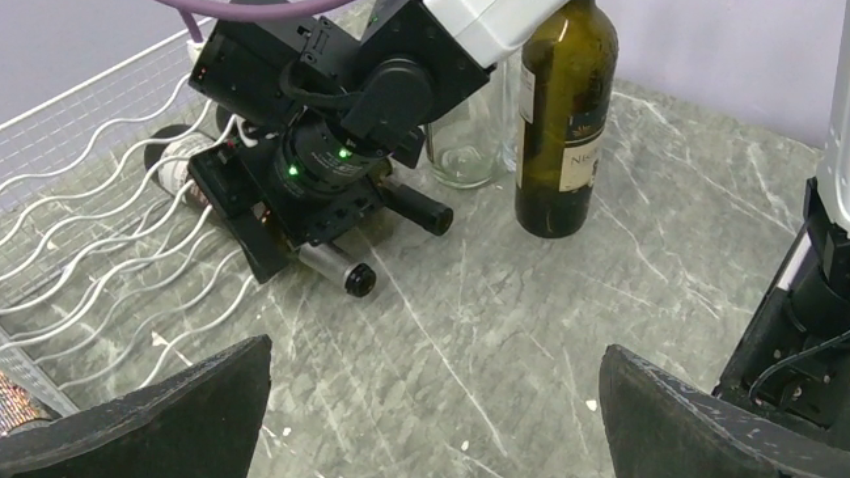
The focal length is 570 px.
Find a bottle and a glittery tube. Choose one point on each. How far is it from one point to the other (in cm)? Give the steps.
Bottle: pixel (567, 58), depth ≈ 41.6 cm
Glittery tube: pixel (5, 409), depth ≈ 42.6 cm
Difference across the image ≈ 50.0 cm
Depth difference = 42.6 − 41.6 = 1.0 cm
Distance = √(difference across the image² + depth difference²) = √(50.0² + 1.0²) = 50.0 cm
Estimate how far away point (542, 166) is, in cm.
49.7
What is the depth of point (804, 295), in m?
0.454
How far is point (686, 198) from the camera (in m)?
0.592
